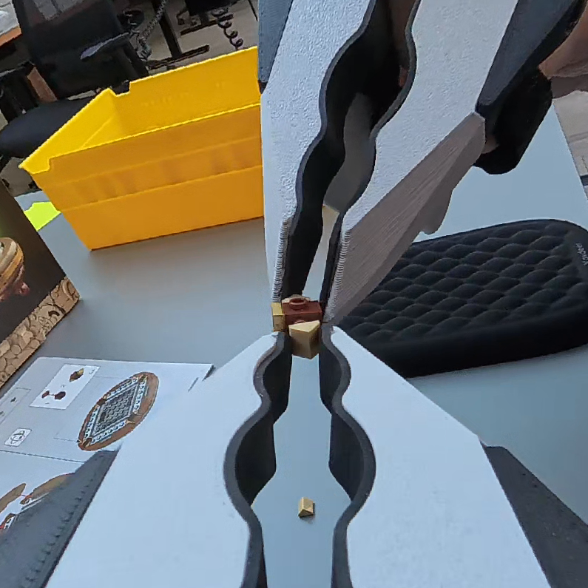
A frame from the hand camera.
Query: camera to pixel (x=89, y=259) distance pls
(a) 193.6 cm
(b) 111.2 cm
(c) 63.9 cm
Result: c
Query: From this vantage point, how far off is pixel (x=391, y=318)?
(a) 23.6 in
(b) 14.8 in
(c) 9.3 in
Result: b
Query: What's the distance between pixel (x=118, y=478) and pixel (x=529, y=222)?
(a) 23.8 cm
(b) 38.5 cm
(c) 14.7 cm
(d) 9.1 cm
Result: b
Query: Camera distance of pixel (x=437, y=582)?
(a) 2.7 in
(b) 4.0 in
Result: a
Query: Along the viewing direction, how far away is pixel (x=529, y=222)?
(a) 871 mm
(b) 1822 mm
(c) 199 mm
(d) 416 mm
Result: d
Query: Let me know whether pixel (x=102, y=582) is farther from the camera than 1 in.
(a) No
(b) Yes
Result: b
